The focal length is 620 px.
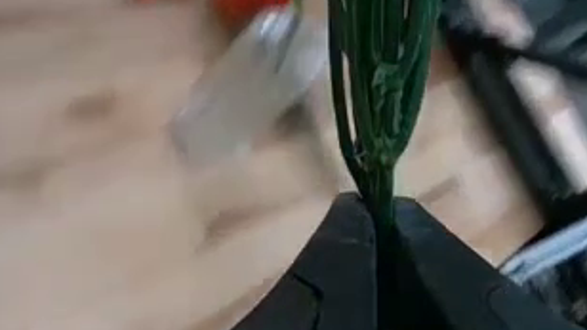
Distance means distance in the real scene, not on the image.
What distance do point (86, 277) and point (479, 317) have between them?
343mm

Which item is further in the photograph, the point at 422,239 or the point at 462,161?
the point at 462,161

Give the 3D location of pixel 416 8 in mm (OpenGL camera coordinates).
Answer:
(20, 25, -97)

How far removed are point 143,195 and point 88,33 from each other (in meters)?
0.122

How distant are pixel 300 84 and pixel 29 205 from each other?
173 millimetres

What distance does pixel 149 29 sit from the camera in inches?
18.21

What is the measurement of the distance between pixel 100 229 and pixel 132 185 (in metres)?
0.037

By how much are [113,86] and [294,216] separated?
0.161 m

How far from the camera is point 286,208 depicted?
1.548 feet

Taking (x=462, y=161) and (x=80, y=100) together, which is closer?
(x=80, y=100)

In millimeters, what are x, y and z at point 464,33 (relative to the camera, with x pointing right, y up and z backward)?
(186, 143, -654)

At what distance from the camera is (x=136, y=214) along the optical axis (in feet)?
1.330

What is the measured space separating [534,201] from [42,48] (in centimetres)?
50.1

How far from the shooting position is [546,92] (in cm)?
73.1

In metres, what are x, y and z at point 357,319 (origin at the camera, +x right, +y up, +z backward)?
(0.007, -0.016, -0.065)

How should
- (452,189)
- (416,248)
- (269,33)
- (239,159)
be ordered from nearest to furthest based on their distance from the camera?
(416,248) → (269,33) → (239,159) → (452,189)

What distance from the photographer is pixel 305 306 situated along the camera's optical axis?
0.068m

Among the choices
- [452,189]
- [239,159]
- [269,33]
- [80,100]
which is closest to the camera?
[269,33]

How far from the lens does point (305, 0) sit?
1.817 ft

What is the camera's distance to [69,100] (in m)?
0.408

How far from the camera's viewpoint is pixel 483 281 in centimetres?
7.4

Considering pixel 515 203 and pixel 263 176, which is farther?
pixel 515 203

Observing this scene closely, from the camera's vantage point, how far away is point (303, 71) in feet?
1.165
